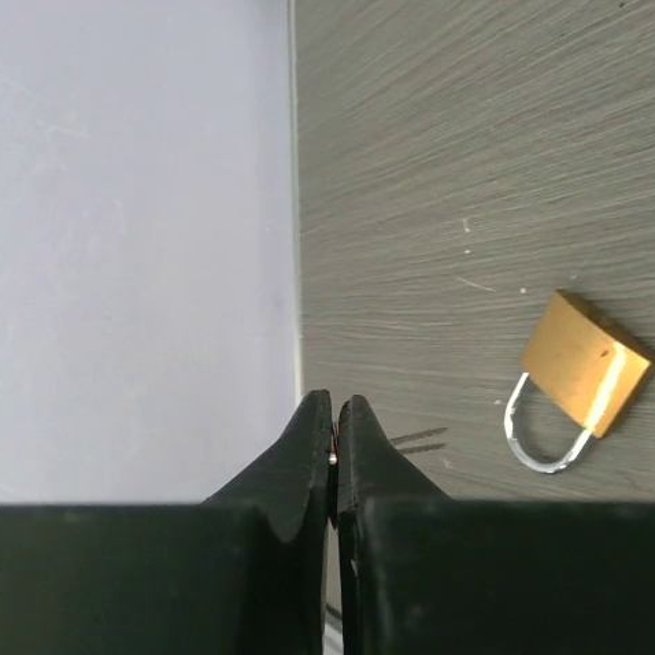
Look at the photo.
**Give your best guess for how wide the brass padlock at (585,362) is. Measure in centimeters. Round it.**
About 6cm.

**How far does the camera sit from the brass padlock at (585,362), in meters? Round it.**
About 0.30m.

